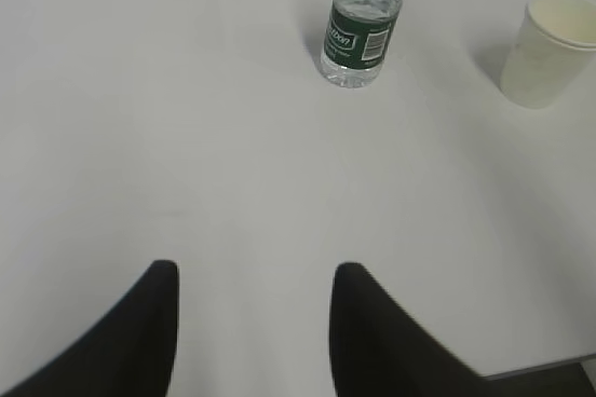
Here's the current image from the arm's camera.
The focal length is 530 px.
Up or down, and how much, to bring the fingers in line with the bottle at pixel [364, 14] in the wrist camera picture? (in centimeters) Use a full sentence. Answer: According to the wrist camera, the bottle at pixel [364, 14] sits relative to the claw's center line at 1.8 centimeters up.
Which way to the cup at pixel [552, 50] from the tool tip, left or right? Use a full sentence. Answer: Measured against the claw, the cup at pixel [552, 50] lies right.
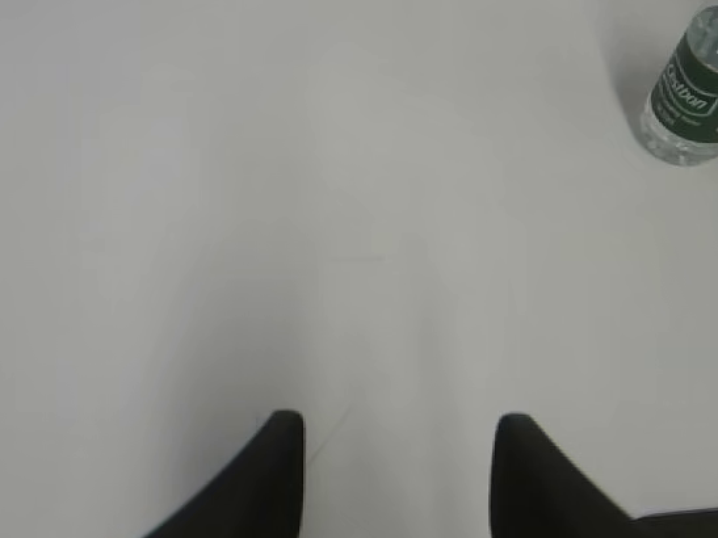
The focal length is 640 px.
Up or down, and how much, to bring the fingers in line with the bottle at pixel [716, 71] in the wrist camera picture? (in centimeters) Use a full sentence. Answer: According to the wrist camera, the bottle at pixel [716, 71] sits relative to the claw's center line at 4.7 centimeters up.
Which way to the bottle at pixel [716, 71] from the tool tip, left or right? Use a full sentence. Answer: Measured against the claw, the bottle at pixel [716, 71] lies right.
